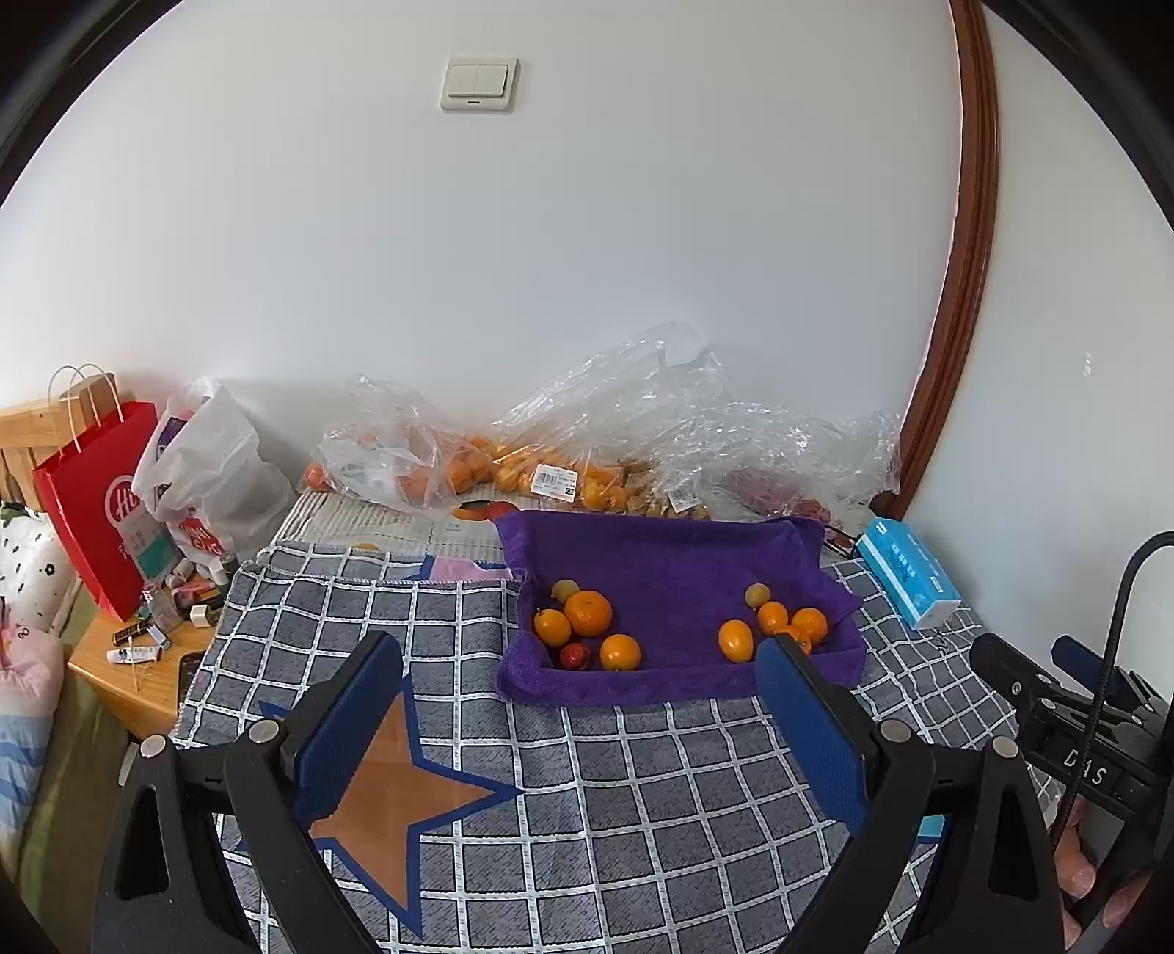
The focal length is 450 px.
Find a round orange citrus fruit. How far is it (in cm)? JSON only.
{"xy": [588, 610], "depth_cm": 37.0}
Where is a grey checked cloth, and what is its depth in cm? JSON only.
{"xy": [670, 829], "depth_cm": 24.2}
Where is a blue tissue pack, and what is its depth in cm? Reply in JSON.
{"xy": [915, 581], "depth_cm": 43.2}
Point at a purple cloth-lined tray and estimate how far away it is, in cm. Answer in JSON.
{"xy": [674, 581], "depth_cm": 46.1}
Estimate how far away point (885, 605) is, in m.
0.449
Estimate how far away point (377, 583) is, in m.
0.392
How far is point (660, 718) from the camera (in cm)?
32.6
